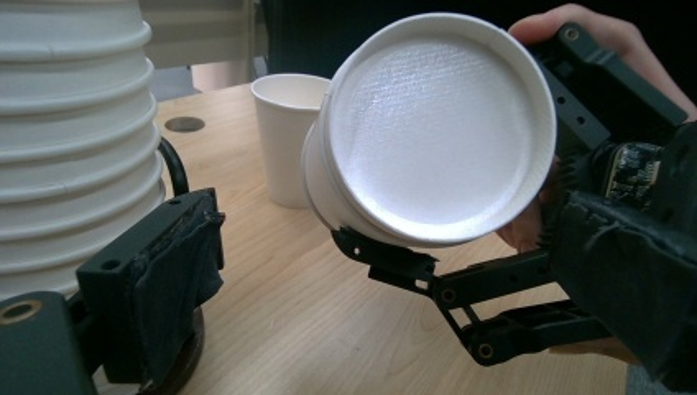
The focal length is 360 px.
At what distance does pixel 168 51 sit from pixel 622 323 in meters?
1.88

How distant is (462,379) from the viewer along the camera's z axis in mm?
230

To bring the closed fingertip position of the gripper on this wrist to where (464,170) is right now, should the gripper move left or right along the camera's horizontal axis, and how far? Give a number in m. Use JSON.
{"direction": "right", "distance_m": 0.026}

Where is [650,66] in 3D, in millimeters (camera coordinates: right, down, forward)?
(125, -54, 146)

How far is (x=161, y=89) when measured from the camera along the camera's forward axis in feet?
6.78

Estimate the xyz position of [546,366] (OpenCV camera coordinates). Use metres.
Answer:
(0.138, 0.117, 0.245)

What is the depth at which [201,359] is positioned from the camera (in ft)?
0.72

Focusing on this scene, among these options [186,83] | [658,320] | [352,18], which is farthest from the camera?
[186,83]

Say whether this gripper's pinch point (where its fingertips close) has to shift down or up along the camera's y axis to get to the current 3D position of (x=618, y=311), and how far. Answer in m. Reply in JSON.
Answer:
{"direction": "down", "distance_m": 0.021}

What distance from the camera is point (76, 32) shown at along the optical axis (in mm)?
100

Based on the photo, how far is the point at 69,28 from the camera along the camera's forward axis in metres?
0.10

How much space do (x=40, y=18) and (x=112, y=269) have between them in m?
0.08

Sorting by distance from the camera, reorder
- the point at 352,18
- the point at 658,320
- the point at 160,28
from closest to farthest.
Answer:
the point at 658,320 < the point at 352,18 < the point at 160,28

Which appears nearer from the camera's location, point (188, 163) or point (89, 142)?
point (89, 142)

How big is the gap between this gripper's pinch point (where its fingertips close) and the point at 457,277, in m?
0.05

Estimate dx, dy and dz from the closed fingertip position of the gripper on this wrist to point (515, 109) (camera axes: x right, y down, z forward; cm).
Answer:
(4.3, -3.0, 0.0)

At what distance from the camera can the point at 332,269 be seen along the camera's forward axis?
0.29 meters

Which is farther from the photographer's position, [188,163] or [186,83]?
[186,83]

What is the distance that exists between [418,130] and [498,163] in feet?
0.09

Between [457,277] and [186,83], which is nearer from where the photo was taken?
[457,277]

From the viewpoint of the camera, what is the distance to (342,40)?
4.533 feet

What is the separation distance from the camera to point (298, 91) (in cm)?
35.0

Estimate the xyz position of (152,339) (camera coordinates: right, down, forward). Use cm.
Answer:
(-3.8, 2.7, 6.8)

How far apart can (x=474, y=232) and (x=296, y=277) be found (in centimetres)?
20.1

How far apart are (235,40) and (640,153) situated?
200.0cm

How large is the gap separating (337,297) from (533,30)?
210mm

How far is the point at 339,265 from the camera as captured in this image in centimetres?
29.9
